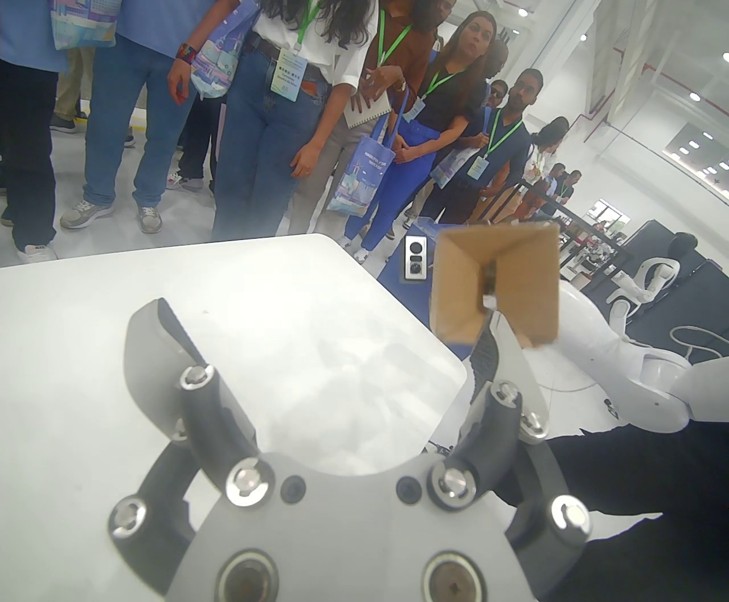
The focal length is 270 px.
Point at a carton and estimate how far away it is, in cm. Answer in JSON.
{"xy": [512, 264], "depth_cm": 19.2}
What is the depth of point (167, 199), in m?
1.704
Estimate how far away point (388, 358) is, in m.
0.596
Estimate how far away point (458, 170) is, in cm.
183.4
